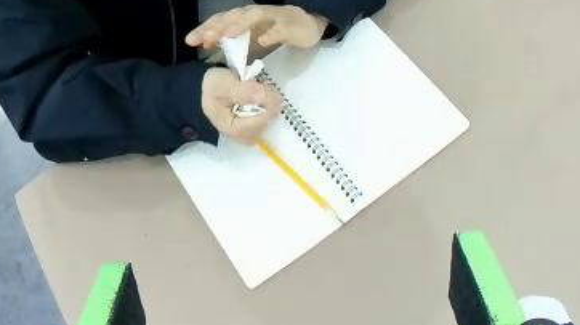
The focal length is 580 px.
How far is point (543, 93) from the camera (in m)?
0.556
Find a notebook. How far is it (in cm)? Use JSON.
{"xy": [364, 119], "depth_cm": 59.8}
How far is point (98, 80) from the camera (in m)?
0.600
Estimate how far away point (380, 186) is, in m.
0.563
